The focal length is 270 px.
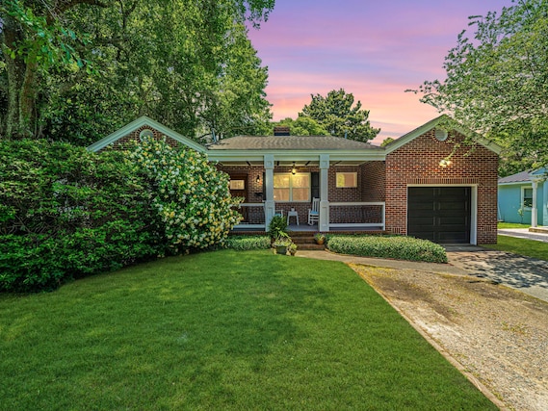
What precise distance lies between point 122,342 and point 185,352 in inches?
35.6

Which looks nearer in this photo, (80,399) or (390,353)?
(80,399)

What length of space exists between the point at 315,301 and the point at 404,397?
2337 millimetres

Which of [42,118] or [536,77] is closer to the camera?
[536,77]

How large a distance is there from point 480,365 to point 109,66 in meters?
13.5

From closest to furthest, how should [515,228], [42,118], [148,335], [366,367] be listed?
[366,367] → [148,335] → [42,118] → [515,228]

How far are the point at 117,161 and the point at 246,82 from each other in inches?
586

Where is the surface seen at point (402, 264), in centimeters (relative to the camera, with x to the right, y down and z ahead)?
(366, 168, 770)

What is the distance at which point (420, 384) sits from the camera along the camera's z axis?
271 cm

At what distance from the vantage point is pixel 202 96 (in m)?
18.6

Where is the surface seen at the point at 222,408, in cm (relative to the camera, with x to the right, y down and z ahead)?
(-45, 179, 240)

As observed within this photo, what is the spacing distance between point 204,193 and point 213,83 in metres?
8.07

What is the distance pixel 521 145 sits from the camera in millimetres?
8532

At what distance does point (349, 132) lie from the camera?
43.8 meters

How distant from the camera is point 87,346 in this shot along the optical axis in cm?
340

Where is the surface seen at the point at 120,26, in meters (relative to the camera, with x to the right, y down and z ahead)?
(-6.10, -7.15, 10.89)

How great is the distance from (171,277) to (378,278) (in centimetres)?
476

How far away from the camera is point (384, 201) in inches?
407

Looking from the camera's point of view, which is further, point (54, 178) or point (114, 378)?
point (54, 178)

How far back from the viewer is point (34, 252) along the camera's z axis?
5101 mm

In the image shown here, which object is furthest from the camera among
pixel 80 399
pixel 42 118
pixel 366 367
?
pixel 42 118

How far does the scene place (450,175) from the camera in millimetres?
10320

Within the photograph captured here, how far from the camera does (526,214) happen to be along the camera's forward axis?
17.4 m
